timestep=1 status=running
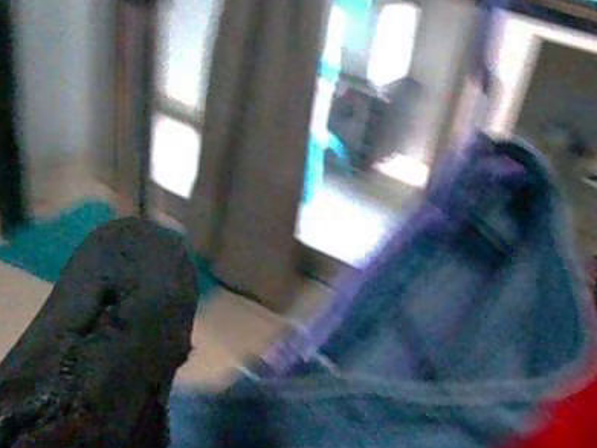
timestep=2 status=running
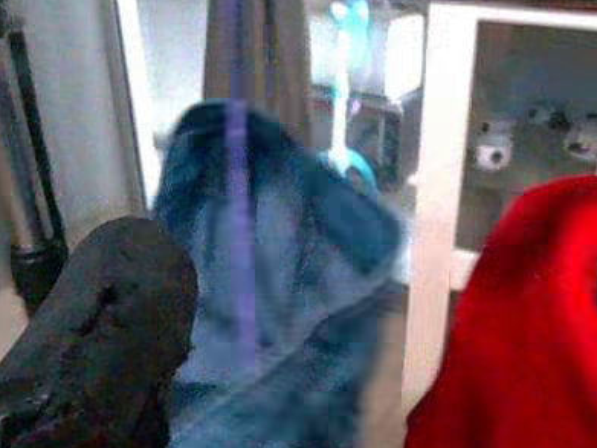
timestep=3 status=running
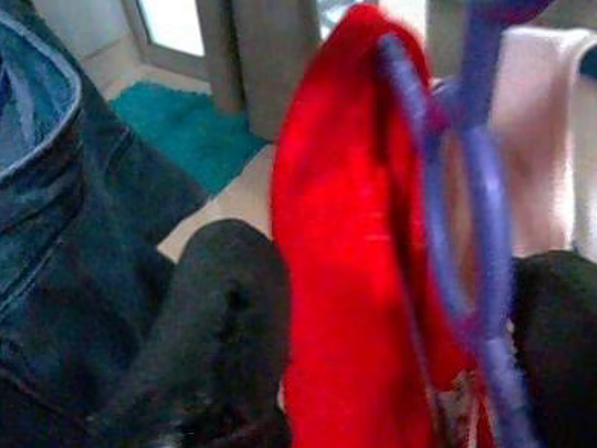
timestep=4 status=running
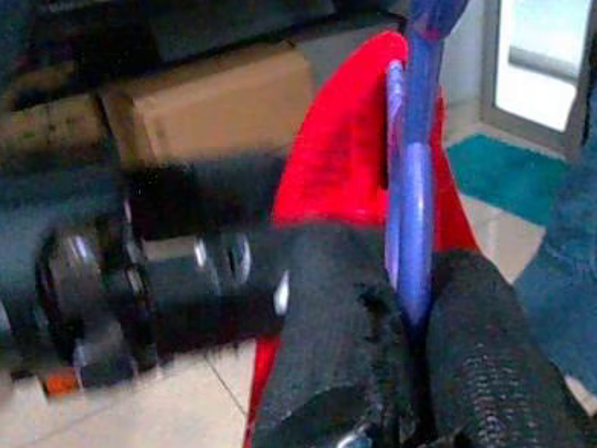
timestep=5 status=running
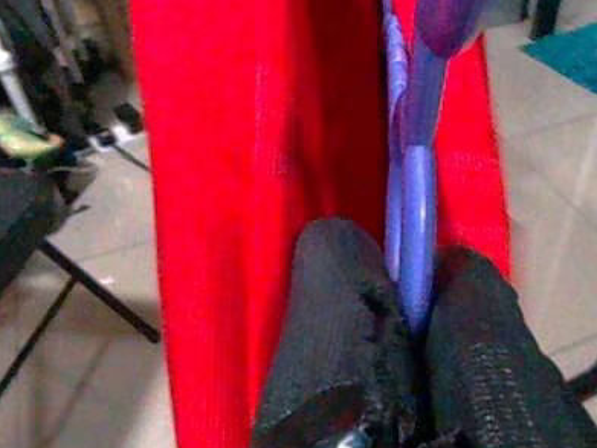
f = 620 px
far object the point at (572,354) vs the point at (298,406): The point at (572,354)
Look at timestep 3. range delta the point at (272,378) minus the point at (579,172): -7.1 centimeters
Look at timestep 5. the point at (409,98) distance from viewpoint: 7.5 centimeters
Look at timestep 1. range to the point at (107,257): 8.5 centimeters
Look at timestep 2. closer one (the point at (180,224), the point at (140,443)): The point at (140,443)
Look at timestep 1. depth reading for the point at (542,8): 18.6 centimeters
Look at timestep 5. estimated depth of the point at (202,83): 11.8 centimeters
